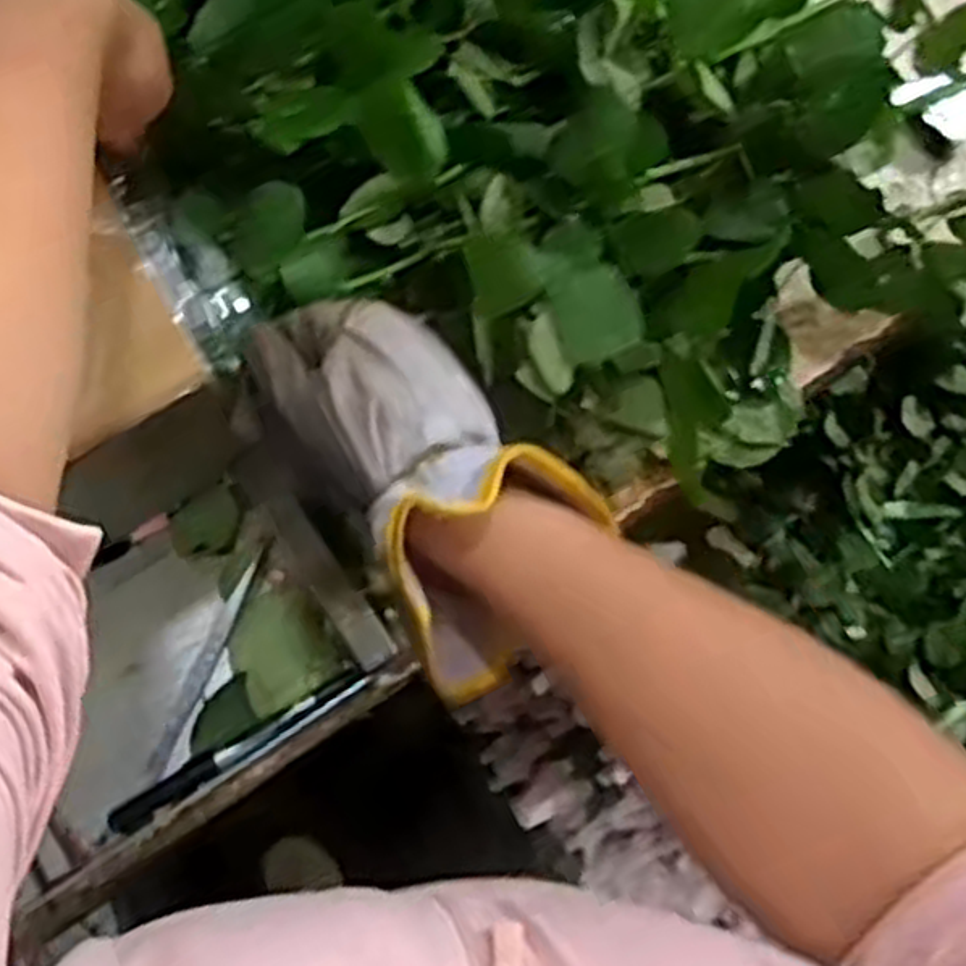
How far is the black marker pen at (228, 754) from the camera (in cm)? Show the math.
Edges: (108, 829), (363, 672)
Actual size across the view ≈ 15.2 cm
Apparent size = √((363 − 108)² + (829 − 672)²) = 299 px
Focal length ≈ 1110 px
Distance from the camera = focal length × actual size ÷ apparent size = 1110 × 15.2 ÷ 299 = 56.4 cm
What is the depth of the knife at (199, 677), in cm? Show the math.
Edges: (267, 549), (154, 781)
Actual size across the view ≈ 13.5 cm
Apparent size = √((267 − 154)² + (781 − 549)²) = 258 px
Distance from the camera = focal length × actual size ÷ apparent size = 1110 × 13.5 ÷ 258 = 58.1 cm
